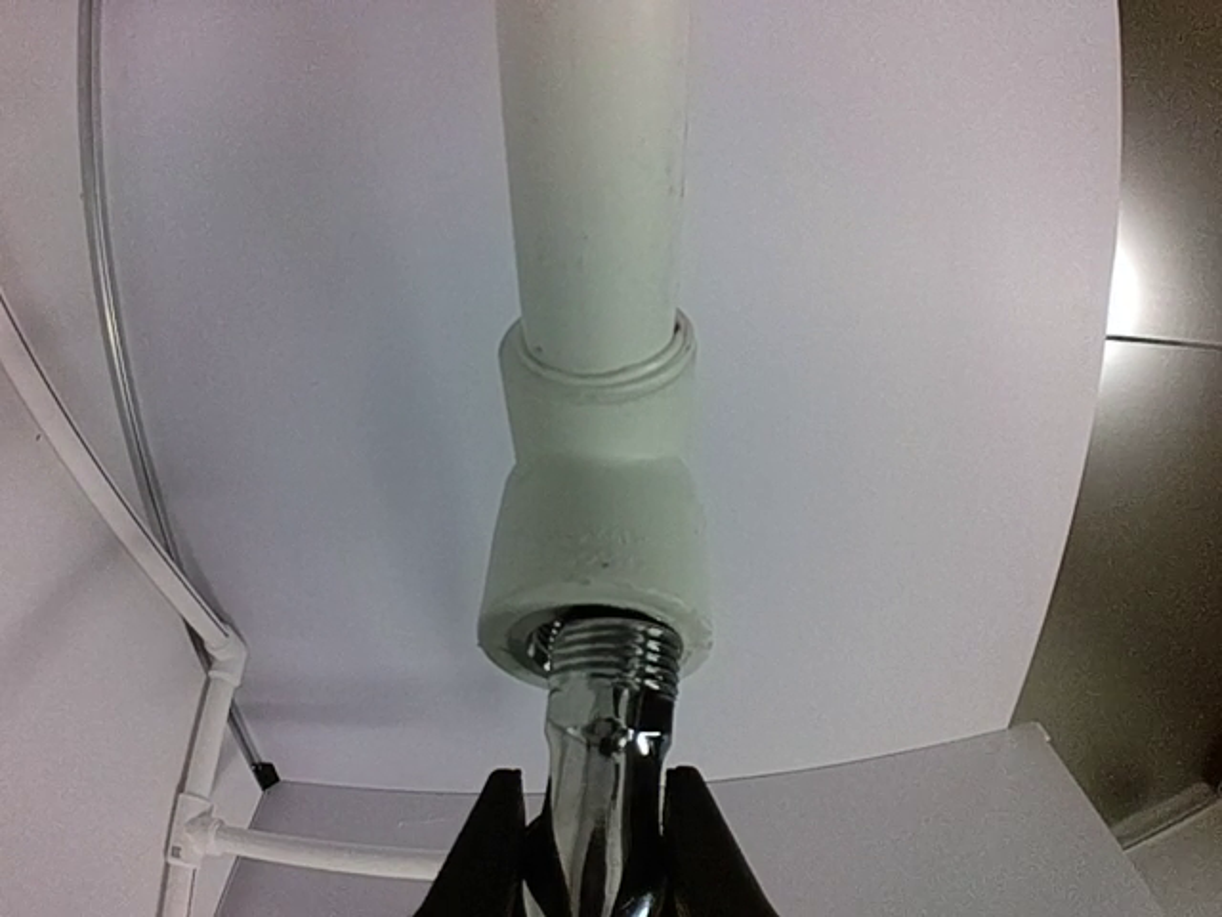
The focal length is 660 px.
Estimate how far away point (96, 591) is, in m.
0.394
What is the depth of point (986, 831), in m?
0.561
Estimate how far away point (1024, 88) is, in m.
0.419
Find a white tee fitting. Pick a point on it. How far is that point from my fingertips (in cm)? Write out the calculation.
Where the fingertips would meet: at (612, 788), depth: about 9.4 cm
White tee fitting: at (600, 526), depth: about 9.8 cm
Forward = object depth - fingertip depth = 9.8 - 9.4 = 0.4 cm
Right of the fingertips: about -0.2 cm
Down from the fingertips: about -4.1 cm
Distance = sqrt(forward^2 + right^2 + down^2) = sqrt(0.4^2 + (-0.2)^2 + (-4.1)^2) = 4.1 cm
